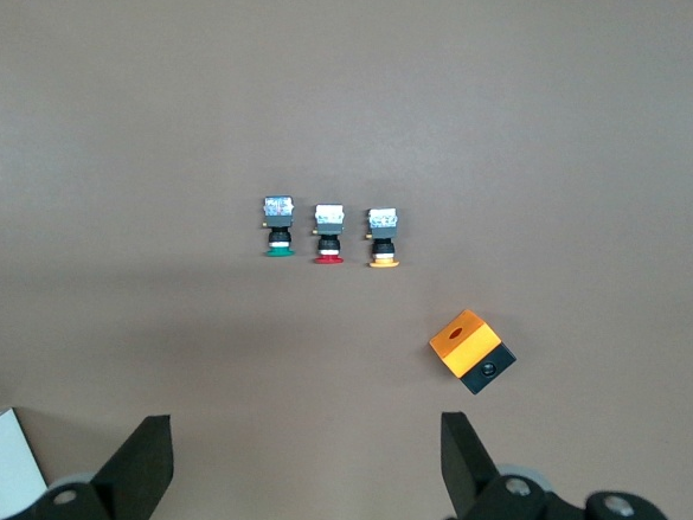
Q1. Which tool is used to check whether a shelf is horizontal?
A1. A spirit level.

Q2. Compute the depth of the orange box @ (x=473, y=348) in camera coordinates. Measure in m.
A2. 0.576 meters

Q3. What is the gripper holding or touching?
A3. The gripper isn't holding or touching anything.

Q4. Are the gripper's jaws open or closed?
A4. They are open.

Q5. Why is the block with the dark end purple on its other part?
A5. It isn't purple; that part of the block is orange and yellow.

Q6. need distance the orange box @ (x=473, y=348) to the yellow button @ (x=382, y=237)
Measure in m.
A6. 0.181 meters

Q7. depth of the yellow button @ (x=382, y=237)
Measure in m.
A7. 0.602 meters

